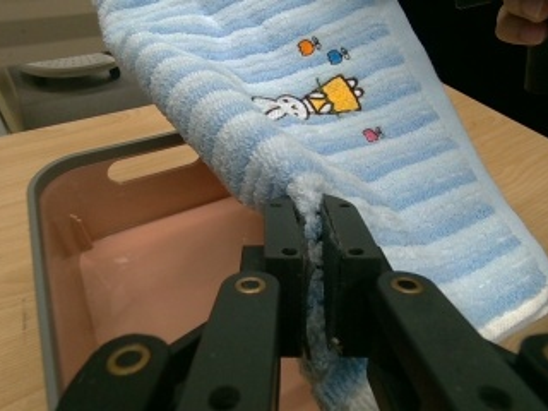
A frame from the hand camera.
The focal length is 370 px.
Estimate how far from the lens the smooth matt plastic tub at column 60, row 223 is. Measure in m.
Estimated at 0.290 meters.
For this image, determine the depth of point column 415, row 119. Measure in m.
0.188 meters, roughly.
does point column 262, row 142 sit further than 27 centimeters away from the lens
No.
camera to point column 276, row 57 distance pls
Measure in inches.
The camera is 7.8 inches from point column 276, row 57.
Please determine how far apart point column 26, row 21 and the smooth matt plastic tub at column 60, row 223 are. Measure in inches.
Roughly 46.3 inches in a straight line.
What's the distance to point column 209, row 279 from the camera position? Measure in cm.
That's 31.3 centimeters.
